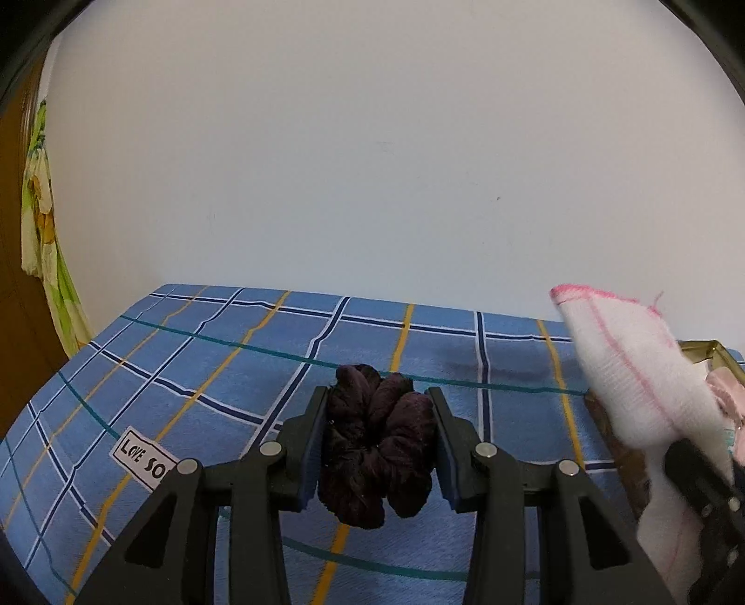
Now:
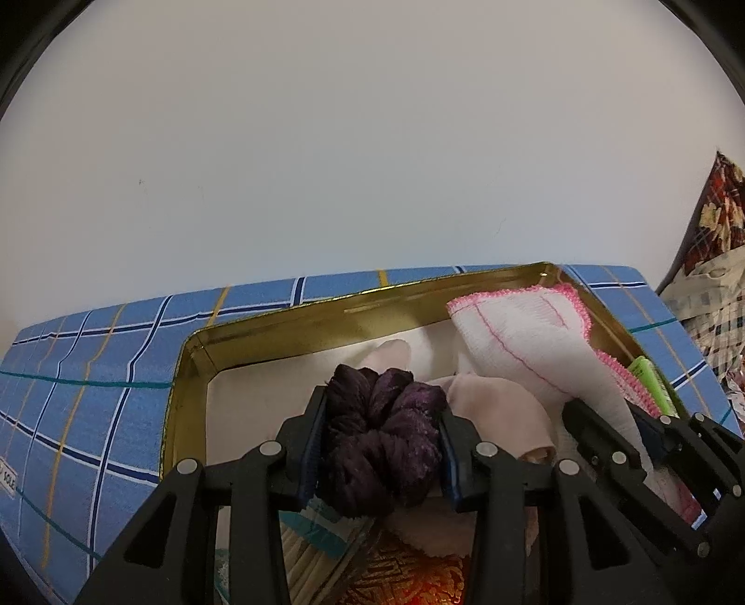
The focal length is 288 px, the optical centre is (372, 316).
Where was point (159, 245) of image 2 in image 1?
[492, 262]
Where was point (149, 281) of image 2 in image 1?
[456, 290]
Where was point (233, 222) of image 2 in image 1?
[563, 268]
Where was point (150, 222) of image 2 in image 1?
[493, 239]
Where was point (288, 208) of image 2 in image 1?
[600, 271]
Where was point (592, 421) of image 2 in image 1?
on the gripper
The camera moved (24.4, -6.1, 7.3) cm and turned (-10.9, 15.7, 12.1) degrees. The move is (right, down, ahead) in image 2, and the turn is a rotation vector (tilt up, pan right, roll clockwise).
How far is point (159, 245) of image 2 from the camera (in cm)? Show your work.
In image 1: (492, 262)
Lens distortion: too large to triangulate
Depth ≈ 22.5 cm
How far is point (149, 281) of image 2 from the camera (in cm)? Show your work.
In image 1: (456, 290)
Lens distortion: too large to triangulate
Depth ≈ 24.8 cm
